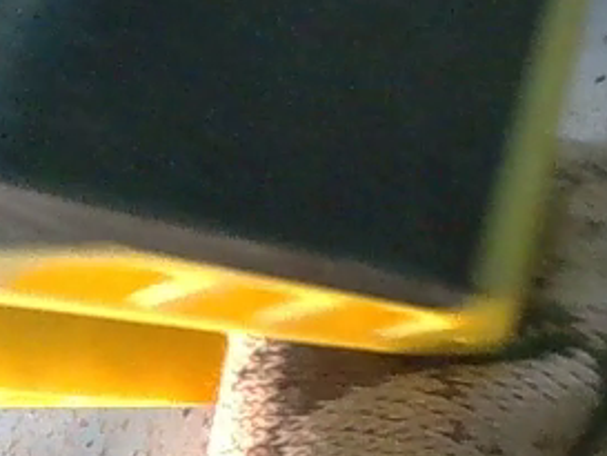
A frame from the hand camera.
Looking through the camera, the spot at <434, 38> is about 56mm away.
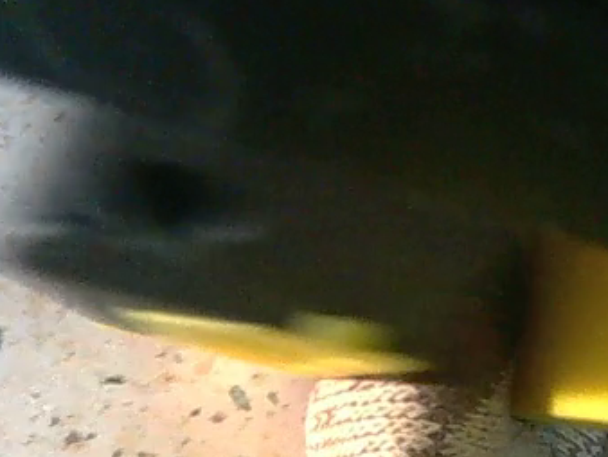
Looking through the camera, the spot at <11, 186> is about 125mm away.
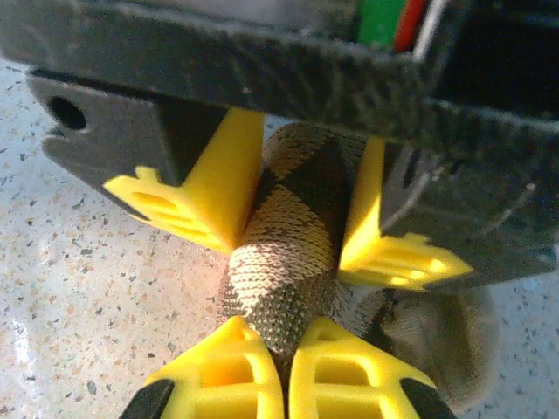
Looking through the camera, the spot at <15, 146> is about 143mm away.
